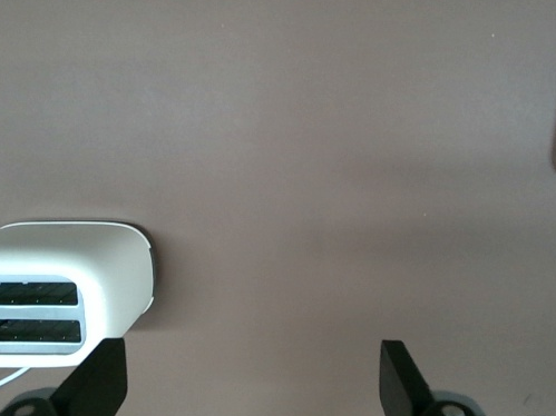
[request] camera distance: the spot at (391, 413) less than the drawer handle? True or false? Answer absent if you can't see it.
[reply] absent
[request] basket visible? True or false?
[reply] false
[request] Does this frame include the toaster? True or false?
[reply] true
